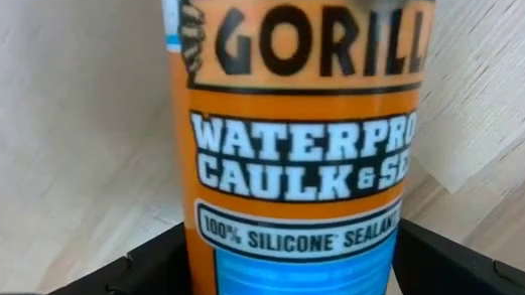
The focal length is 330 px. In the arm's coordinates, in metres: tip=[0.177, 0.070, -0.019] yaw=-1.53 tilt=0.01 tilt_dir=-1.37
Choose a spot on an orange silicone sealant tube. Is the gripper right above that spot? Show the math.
Orange silicone sealant tube: at (297, 64)
Spot straight below the gripper: (306, 234)
Offset right in the picture ~ -0.007 m
Offset up in the picture ~ 0.054 m
Picture right, in the arm's axes = (cos(yaw), sin(yaw)) = (cos(-1.53), sin(-1.53)) = (0.041, -0.999)
Picture up, in the arm's axes = (-sin(yaw), cos(yaw)) = (0.999, 0.041)
Move = offset right * picture right + offset up * picture up = -0.007 * (0.041, -0.999) + 0.054 * (0.999, 0.041) = (0.054, 0.009) m
New position = tip + move = (0.177, 0.070) + (0.054, 0.009) = (0.231, 0.079) m
Distance to move = sqrt(0.054**2 + 0.009**2) = 0.055 m
Lined up (within 0.02 m)? 0.055 >= 0.02, so no
